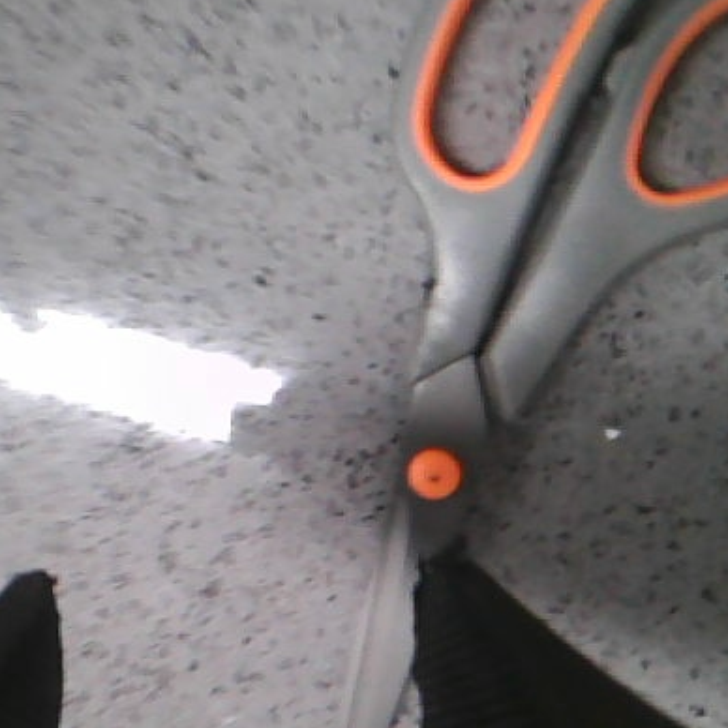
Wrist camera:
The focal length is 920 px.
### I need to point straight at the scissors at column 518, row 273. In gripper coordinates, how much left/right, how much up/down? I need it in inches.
Right: 2.1 in, up: 1.1 in

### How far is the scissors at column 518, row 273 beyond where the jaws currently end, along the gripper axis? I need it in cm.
7.2 cm

